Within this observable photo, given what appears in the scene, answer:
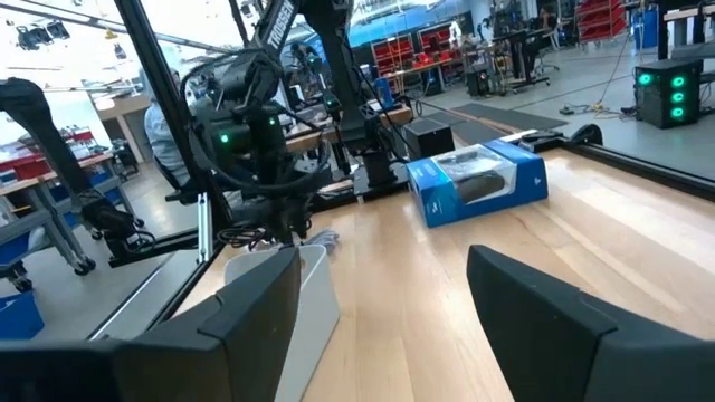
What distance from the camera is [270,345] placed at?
0.076 m

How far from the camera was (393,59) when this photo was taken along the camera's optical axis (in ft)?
15.969

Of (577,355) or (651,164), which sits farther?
(651,164)

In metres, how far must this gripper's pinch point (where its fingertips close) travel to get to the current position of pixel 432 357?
0.256

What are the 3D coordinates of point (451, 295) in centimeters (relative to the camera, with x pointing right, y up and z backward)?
(10.4, -10.5, -39.9)

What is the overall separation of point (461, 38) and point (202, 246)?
5054mm

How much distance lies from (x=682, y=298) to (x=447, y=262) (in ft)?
0.735

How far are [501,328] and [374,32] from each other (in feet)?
16.877

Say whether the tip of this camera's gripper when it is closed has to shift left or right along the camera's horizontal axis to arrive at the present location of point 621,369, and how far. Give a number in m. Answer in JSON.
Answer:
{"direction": "right", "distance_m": 0.030}

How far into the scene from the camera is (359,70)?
68.6cm

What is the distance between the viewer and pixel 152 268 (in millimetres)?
3286

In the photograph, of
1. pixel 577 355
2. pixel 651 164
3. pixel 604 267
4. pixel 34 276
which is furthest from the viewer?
pixel 34 276

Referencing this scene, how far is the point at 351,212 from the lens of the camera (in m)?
0.715

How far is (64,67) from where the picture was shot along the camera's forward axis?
163.05 inches

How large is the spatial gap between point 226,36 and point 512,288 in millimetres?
4823

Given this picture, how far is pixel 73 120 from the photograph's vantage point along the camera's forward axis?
4169mm

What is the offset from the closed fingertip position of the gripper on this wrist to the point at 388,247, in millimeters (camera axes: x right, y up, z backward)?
(36, -52, -433)

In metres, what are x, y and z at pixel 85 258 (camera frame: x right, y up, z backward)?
(-2.657, -0.570, -3.506)

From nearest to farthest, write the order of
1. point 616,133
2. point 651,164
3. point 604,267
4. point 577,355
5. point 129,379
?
point 129,379, point 577,355, point 604,267, point 651,164, point 616,133

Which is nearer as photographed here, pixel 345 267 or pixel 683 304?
pixel 683 304

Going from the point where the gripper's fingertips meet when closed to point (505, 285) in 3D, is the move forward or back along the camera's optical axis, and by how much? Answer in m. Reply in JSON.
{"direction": "back", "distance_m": 0.024}

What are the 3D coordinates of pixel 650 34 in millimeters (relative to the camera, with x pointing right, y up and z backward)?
(3353, 1899, -4100)

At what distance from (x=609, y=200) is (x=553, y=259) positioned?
15.9cm

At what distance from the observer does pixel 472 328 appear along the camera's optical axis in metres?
0.344

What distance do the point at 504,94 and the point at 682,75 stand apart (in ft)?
7.601

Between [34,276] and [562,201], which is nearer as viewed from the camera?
[562,201]

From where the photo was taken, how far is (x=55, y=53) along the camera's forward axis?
4064 millimetres
